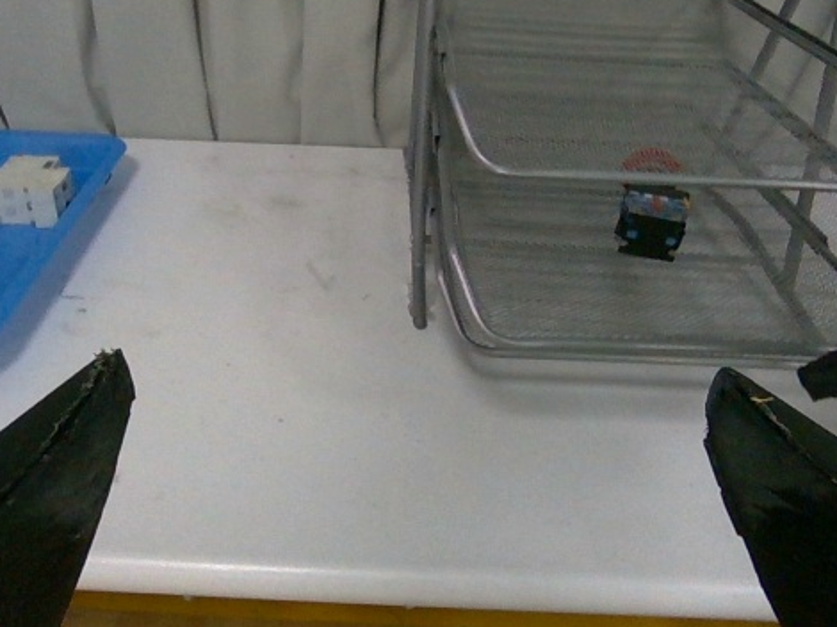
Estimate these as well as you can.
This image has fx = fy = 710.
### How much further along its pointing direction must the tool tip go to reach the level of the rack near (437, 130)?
14.3in

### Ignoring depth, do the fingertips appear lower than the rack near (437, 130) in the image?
Yes

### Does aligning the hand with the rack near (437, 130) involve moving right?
Yes

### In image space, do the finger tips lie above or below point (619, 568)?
Above

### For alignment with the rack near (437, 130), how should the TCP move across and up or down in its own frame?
Right: 2.2in; down: 4.8in

